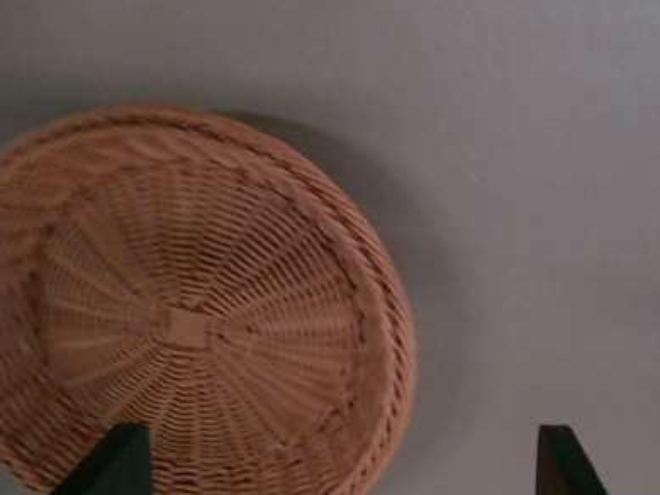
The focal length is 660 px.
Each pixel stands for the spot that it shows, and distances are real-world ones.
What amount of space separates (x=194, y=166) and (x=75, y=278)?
0.381ft

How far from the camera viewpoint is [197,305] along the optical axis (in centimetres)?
44.1

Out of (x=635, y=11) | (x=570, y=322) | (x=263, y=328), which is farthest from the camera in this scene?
(x=263, y=328)

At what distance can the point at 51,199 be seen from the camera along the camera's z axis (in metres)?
0.425

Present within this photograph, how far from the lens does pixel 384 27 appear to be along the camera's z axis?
14.73 inches

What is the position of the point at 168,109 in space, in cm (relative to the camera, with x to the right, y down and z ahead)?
(-8.7, -7.5, 36.4)

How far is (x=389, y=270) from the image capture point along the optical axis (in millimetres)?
366

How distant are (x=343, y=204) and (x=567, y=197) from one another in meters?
0.139

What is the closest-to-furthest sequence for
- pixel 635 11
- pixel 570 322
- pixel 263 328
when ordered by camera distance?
pixel 635 11, pixel 570 322, pixel 263 328

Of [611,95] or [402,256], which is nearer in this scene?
[611,95]

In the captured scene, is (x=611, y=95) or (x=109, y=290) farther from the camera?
(x=109, y=290)

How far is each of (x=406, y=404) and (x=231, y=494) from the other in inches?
5.95

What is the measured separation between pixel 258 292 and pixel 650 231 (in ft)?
0.813

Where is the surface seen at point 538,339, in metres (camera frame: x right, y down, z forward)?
(0.136, 0.060, 0.418)

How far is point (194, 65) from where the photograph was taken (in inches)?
15.74

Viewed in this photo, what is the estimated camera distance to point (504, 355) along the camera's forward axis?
1.396 ft

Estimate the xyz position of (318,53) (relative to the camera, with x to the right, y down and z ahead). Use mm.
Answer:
(-7, -114, 385)

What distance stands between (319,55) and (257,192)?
91 millimetres

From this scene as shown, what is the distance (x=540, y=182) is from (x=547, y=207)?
1.7cm

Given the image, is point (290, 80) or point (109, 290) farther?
point (109, 290)

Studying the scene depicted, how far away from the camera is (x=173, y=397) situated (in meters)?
0.467

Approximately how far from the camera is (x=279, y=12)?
0.381 meters

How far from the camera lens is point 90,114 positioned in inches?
14.59
